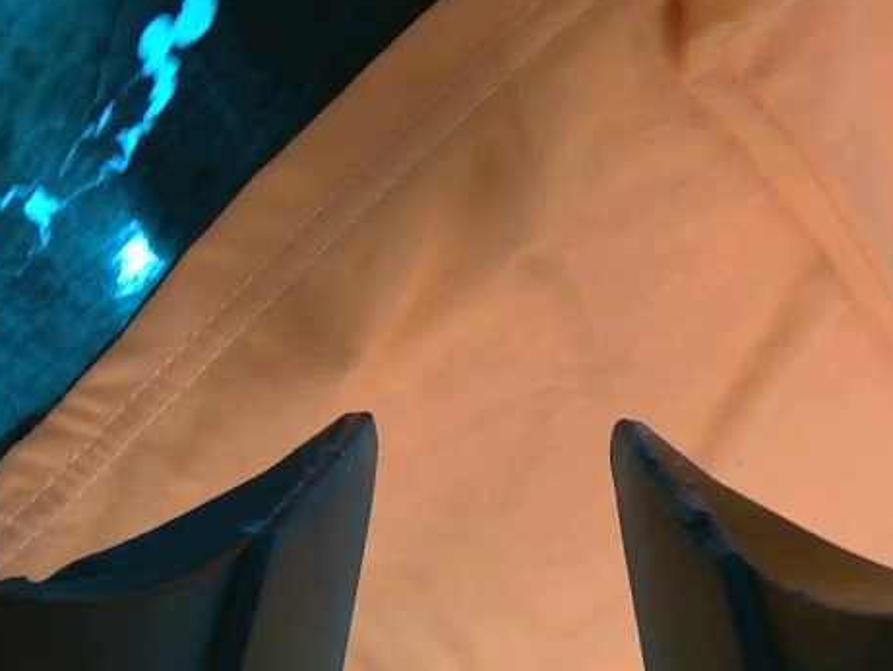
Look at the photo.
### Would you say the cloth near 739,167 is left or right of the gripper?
Right.

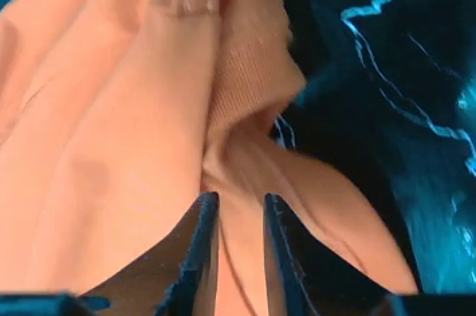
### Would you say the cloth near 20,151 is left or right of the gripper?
Left.

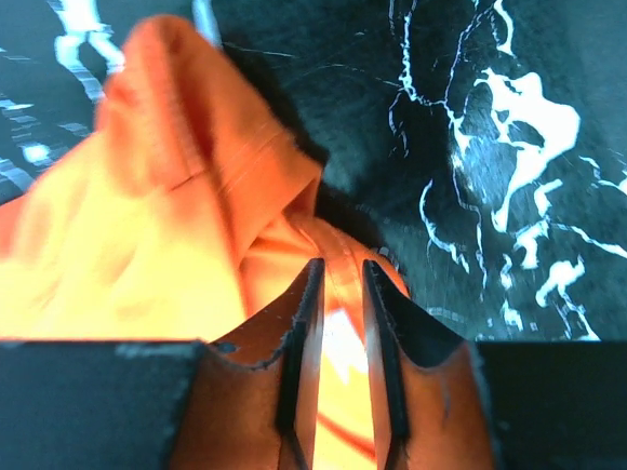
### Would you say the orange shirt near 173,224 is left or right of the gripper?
Left.

